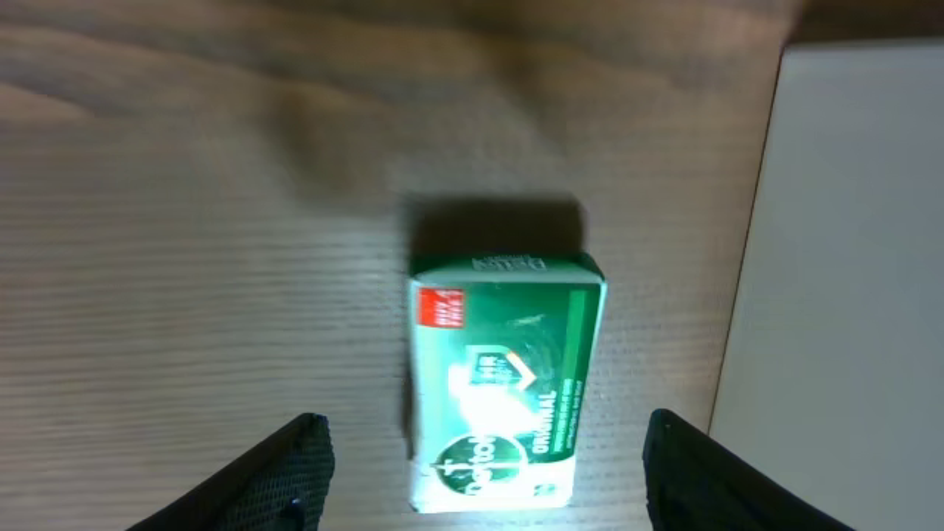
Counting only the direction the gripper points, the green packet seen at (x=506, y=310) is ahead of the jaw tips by 4 cm.
